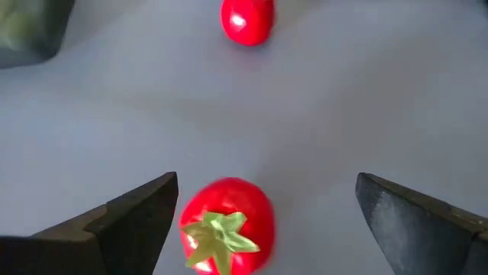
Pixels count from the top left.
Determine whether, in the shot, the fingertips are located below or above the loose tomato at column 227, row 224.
The fingertips appear above the loose tomato at column 227, row 224 in the shot.
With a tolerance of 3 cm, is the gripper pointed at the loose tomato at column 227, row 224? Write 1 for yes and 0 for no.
0
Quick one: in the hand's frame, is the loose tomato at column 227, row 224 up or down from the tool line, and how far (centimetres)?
The gripper should go 4.7 cm down.
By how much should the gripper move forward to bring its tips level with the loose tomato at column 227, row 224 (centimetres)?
3.0 cm more.
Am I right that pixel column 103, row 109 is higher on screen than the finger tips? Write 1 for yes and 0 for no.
1.
